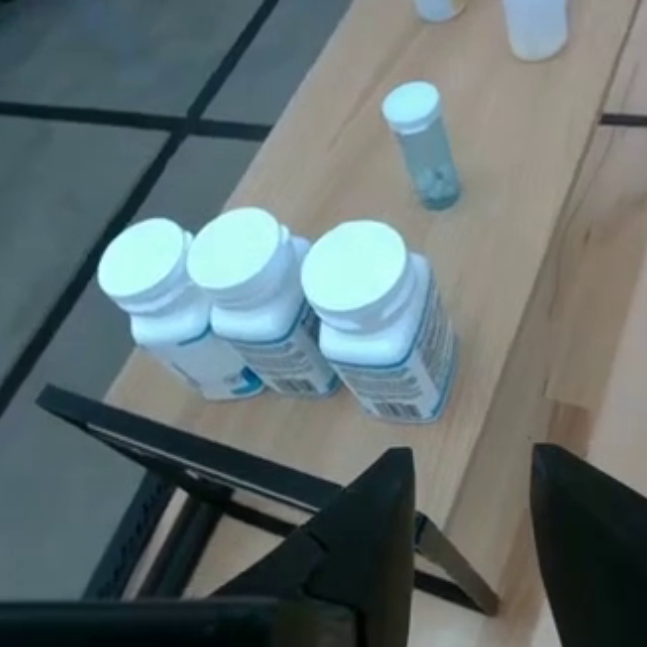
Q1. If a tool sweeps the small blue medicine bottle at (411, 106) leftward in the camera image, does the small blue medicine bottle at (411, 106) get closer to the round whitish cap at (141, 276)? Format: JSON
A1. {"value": "yes"}

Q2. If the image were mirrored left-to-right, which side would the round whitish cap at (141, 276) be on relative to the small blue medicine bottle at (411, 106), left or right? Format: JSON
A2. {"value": "right"}

